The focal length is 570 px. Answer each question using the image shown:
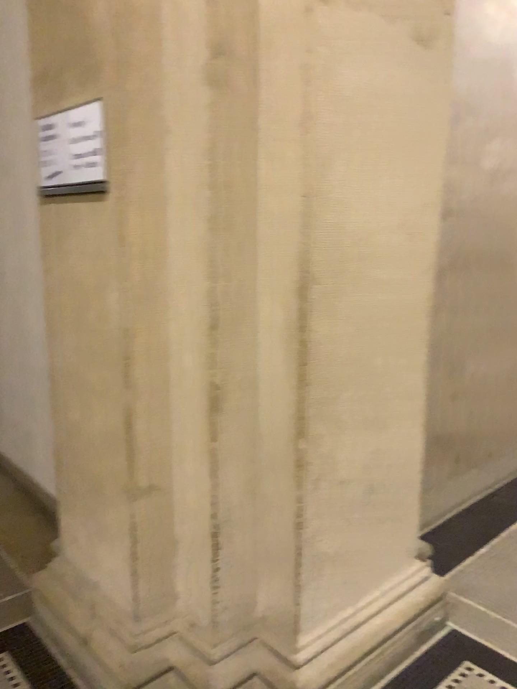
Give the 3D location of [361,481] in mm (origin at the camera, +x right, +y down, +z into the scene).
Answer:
(330, 454, 1867)

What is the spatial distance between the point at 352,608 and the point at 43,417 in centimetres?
177

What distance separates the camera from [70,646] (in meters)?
1.98

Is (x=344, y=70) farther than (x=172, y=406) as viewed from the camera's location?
No

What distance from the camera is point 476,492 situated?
322 cm

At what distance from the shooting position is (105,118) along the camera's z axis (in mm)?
1514

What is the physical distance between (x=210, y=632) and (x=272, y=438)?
0.64 metres

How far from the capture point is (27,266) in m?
2.76

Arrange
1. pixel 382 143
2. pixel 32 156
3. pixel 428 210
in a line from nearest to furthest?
pixel 382 143 < pixel 428 210 < pixel 32 156

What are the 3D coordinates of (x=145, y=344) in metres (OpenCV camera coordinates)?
(-0.33, 0.01, 1.67)

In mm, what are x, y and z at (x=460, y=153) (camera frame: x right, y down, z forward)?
(914, -861, 2611)

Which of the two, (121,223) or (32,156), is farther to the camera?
(32,156)

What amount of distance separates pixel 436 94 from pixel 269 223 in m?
0.74

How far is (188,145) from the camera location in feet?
4.98

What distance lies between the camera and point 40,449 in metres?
2.99

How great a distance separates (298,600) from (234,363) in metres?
0.75

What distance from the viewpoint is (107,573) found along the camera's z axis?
6.10 ft

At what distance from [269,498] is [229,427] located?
0.82ft

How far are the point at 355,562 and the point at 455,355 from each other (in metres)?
1.34

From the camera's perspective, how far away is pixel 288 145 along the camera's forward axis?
1.50 metres

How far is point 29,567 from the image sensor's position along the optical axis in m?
2.54

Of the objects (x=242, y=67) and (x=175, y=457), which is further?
(x=175, y=457)

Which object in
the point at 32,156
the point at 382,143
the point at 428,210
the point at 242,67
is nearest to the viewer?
the point at 242,67
